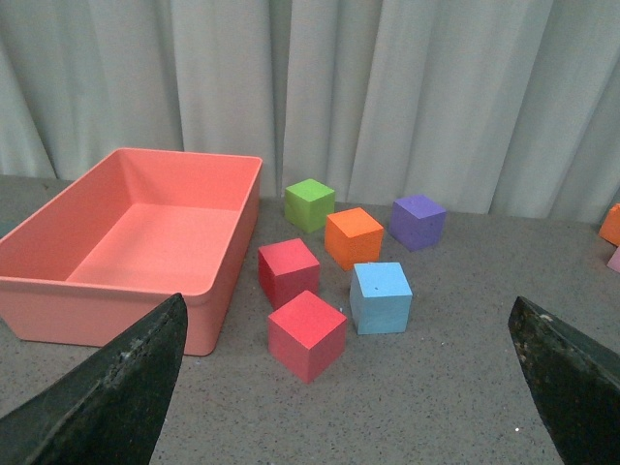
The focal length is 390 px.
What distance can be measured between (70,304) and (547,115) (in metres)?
0.724

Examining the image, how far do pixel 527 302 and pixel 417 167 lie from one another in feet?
2.047

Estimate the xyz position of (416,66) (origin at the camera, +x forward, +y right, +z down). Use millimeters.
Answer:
(576, 160, -258)

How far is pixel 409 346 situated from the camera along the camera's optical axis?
1.476ft

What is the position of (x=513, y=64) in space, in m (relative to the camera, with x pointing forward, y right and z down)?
(0.573, 0.306, -0.260)

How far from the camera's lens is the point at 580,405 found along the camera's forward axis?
0.247 ft

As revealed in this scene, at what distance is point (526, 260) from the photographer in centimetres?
61.1

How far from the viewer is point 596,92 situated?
0.588m

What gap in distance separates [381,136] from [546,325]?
0.584m

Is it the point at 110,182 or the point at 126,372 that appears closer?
the point at 126,372

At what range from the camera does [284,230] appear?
0.647 metres

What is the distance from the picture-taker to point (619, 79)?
1.973 ft

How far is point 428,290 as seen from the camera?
535 millimetres

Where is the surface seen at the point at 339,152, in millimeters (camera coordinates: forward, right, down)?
(683, 53, -151)

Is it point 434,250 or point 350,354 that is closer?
point 350,354

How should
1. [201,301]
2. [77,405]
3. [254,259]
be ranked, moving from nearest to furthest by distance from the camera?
[77,405]
[201,301]
[254,259]

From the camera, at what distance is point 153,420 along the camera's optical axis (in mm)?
83

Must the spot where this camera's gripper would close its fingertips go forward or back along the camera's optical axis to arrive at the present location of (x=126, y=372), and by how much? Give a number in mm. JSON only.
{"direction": "back", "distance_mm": 30}

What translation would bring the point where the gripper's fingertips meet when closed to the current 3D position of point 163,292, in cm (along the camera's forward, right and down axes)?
(25.2, -14.4, 3.1)

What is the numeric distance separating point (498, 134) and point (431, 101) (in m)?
0.128

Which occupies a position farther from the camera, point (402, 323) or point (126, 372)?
point (402, 323)

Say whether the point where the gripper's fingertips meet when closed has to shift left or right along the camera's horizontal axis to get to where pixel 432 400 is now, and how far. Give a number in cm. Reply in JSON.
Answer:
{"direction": "right", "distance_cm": 11.5}

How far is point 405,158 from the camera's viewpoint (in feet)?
2.172

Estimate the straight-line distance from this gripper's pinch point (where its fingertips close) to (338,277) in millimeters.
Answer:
448

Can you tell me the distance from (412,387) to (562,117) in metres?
0.511

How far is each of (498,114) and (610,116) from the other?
19.2 centimetres

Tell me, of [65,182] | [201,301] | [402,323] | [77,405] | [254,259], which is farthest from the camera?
[65,182]
